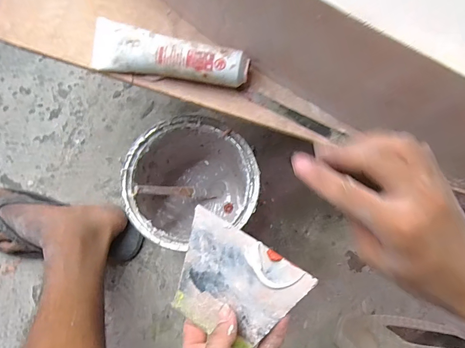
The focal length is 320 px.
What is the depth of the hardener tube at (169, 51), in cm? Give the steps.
Edges: (93, 42), (249, 62)
Real span ≈ 16.3 cm
Span in pixels = sqrt((249 - 93)^2 + (62 - 42)^2) = 157 px
Depth = focal length * real span / span in pixels = 320 * 16.3 / 157 = 33.2 cm
